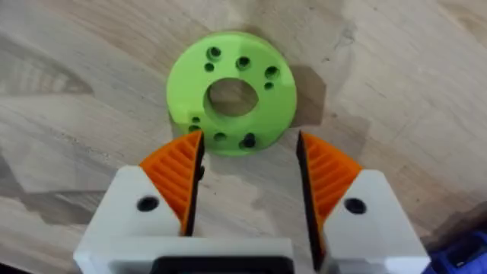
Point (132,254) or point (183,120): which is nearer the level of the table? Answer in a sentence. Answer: The one that's lower is point (183,120).
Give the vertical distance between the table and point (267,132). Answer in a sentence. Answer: Point (267,132) is 0.019 metres above the table.
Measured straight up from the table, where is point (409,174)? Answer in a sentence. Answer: Measured up from the table, point (409,174) is at 0.000 metres.
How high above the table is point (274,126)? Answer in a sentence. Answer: Measured up from the table, point (274,126) is at 0.019 metres.
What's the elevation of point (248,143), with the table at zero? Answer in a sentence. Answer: Point (248,143) is 0.021 metres above the table.
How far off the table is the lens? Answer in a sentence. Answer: The lens's height over the table is 0.193 metres.
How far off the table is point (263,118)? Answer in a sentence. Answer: Relative to the table, the height of point (263,118) is 0.019 metres.
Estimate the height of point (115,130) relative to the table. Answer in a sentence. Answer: Point (115,130) is 0.000 metres above the table.
